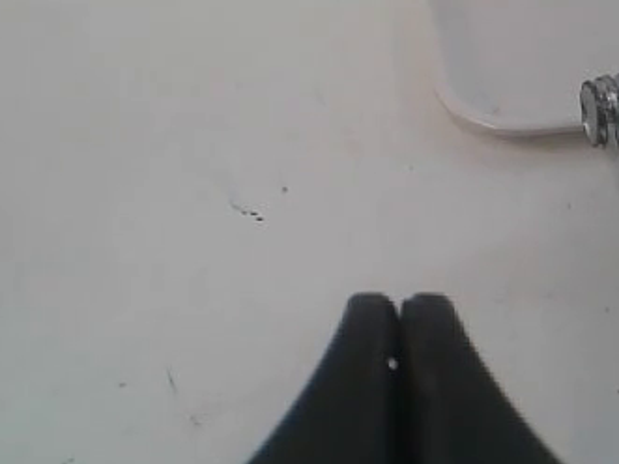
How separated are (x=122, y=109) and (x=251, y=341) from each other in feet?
0.421

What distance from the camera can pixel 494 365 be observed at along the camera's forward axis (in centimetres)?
27.9

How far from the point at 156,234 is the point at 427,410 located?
9.68 inches

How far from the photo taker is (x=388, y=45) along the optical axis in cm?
38.8

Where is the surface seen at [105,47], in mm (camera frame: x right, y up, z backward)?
(-89, 80, -403)

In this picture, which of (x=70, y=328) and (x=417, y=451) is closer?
(x=417, y=451)

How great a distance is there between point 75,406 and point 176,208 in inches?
3.11

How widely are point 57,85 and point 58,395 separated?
0.150m

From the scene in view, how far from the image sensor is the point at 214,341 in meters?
0.295

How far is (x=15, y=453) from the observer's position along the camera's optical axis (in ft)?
0.915

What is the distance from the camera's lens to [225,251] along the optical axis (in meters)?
0.319

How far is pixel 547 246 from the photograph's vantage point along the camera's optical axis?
307mm

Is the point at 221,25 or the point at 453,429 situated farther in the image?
the point at 221,25

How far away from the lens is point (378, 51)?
0.387 metres

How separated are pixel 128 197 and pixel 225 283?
0.057 m

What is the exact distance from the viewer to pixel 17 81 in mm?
393

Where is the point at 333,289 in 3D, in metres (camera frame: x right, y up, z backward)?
(0.008, -0.018, -0.304)

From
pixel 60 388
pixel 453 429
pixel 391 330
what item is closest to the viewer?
pixel 453 429

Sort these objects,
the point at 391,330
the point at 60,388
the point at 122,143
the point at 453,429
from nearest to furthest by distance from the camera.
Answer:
1. the point at 453,429
2. the point at 391,330
3. the point at 60,388
4. the point at 122,143

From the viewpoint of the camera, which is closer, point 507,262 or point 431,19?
point 507,262

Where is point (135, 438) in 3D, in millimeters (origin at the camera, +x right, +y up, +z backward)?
(-49, -58, -277)

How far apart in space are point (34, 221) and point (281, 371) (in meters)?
0.112

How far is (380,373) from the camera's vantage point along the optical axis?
3.79 inches
